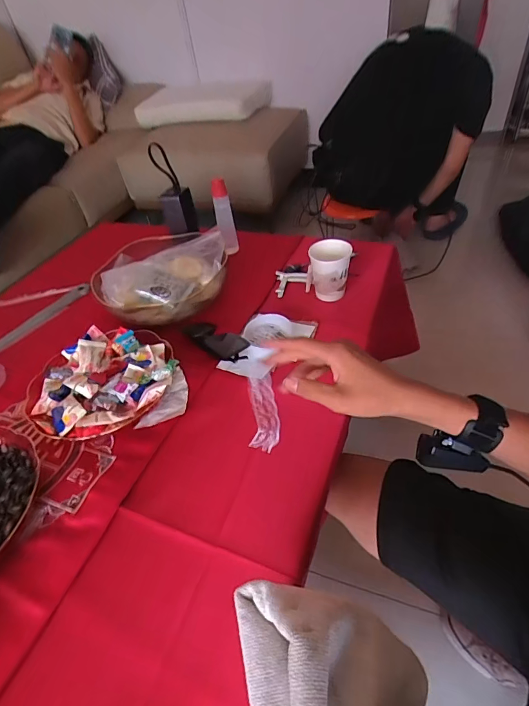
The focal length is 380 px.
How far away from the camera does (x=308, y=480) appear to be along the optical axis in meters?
0.420

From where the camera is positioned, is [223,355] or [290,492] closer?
[290,492]

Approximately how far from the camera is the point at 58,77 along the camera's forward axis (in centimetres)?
123.4

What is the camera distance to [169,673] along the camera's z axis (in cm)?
32.8

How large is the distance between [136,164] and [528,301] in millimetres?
1322

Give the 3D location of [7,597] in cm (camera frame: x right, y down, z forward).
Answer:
(-25.5, 24.3, 37.4)

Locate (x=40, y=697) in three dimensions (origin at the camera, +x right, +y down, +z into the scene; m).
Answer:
(-0.190, 0.293, 0.320)

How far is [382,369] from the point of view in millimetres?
380

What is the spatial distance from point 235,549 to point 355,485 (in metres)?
0.245

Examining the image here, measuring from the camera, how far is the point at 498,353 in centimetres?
109.3

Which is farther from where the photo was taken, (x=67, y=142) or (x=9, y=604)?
(x=67, y=142)

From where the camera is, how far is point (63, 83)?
1.255m

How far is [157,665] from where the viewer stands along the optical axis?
1.090ft

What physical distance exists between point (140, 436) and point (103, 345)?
158 millimetres

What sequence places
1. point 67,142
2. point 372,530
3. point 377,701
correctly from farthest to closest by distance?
1. point 67,142
2. point 372,530
3. point 377,701

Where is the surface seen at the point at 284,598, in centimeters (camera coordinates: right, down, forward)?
(1.6, 19.3, 29.6)

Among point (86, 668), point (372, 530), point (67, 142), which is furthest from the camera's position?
point (67, 142)

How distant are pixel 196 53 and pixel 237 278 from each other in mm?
1464

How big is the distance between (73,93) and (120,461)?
1410mm

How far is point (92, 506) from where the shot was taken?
427mm

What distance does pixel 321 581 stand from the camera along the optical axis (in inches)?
28.28

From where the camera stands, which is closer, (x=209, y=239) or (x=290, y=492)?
(x=290, y=492)

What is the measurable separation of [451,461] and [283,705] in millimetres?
270
